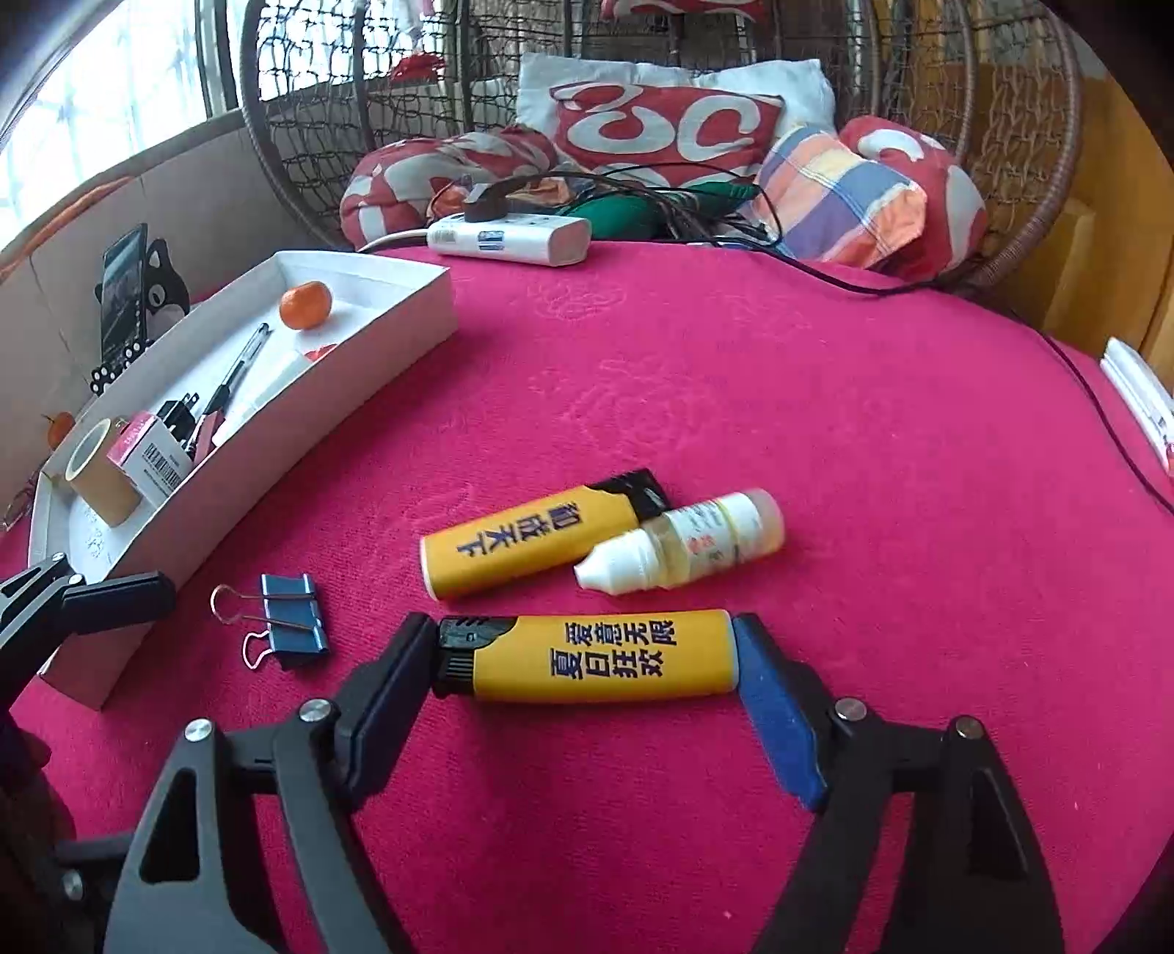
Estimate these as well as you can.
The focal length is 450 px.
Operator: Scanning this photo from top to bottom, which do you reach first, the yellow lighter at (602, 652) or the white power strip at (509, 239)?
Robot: the white power strip
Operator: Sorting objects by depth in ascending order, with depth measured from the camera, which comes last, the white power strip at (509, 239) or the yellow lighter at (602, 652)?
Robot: the white power strip
